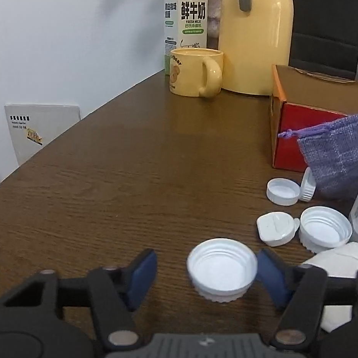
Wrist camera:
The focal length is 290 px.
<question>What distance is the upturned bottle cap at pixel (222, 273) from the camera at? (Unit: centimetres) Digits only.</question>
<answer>15.6</answer>
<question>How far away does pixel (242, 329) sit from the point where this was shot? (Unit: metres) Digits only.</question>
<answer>0.142</answer>
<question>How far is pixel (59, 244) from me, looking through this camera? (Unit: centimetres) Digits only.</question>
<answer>20.0</answer>
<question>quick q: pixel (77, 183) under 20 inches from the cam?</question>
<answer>yes</answer>
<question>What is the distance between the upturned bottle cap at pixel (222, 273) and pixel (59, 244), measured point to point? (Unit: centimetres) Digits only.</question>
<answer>12.4</answer>
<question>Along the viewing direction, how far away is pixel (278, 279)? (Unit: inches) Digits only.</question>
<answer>4.0</answer>
